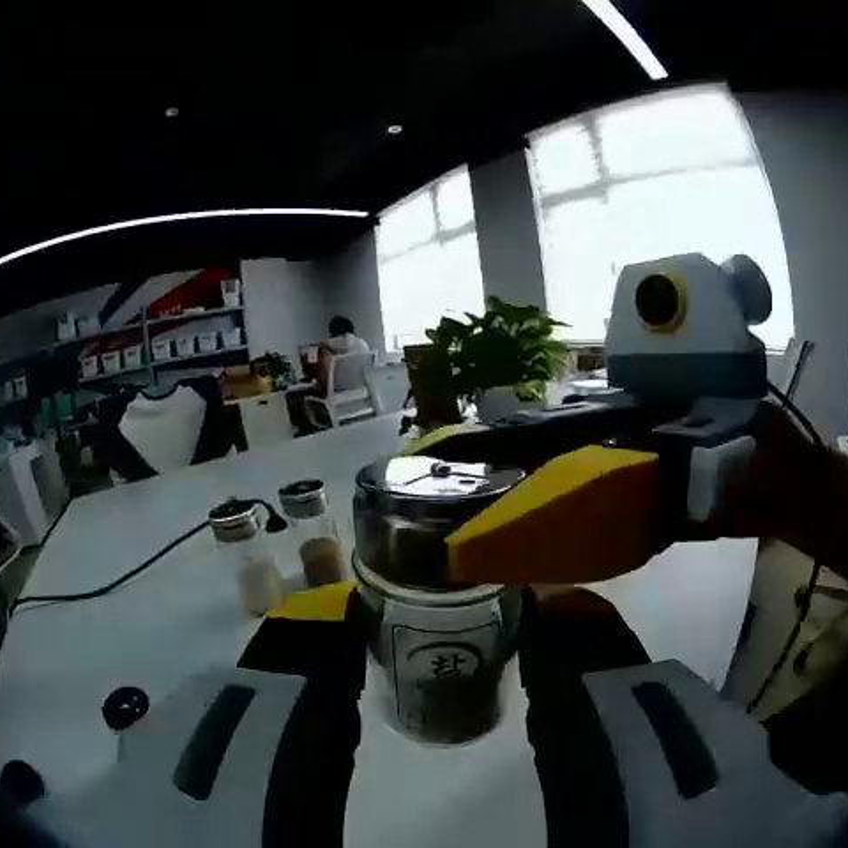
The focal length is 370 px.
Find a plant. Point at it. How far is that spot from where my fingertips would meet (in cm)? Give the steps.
Where the fingertips would meet: at (437, 565), depth ≈ 12.4 cm
Plant: at (506, 345), depth ≈ 93.5 cm
Ahead = object depth - fingertip depth = 93.5 - 12.4 = 81.1 cm
Right of the fingertips ≈ 16.1 cm
Down from the fingertips ≈ -24.7 cm
Distance = sqrt(ahead^2 + right^2 + down^2) = sqrt(81.1^2 + 16.1^2 + (-24.7)^2) = 86.3 cm
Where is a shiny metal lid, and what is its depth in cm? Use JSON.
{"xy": [410, 499], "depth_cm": 7.9}
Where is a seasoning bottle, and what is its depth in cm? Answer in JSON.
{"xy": [239, 530], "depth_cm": 31.9}
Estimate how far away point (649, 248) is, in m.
1.96
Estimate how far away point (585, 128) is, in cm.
195.2
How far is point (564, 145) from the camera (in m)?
2.14
